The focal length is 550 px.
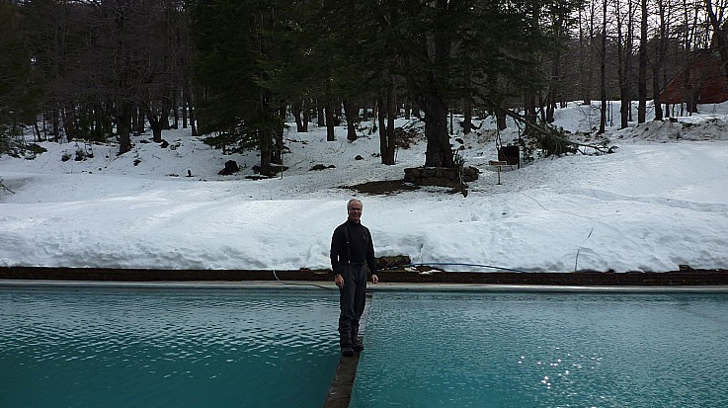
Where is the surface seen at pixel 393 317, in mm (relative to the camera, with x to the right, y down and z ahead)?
(414, 1586, 7663)

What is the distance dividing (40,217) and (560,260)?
11.3 m

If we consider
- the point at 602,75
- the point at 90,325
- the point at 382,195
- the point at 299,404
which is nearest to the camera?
the point at 299,404

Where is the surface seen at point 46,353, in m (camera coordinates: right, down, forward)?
(-3.64, 1.71, 6.28)

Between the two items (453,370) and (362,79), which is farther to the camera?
(362,79)

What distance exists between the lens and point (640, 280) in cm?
927

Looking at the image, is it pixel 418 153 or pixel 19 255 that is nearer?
pixel 19 255

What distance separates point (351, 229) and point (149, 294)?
500 centimetres

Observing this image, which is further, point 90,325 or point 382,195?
point 382,195

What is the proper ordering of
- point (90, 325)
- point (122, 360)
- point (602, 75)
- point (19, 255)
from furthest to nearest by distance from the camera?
point (602, 75) → point (19, 255) → point (90, 325) → point (122, 360)

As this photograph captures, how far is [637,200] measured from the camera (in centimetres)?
1323

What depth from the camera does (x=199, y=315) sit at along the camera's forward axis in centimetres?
791

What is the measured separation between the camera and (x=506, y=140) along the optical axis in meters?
27.8

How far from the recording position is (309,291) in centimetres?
918

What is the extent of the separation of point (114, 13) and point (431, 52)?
65.5ft

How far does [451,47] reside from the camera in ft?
62.7

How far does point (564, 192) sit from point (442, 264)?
6.10m

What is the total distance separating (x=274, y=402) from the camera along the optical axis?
16.2 ft

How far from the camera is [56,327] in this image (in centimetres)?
737

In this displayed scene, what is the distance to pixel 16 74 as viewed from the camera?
75.3 feet

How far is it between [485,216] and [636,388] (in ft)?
25.1

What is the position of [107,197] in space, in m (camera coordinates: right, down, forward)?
(-8.93, -0.24, 19.01)

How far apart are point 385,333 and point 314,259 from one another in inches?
147
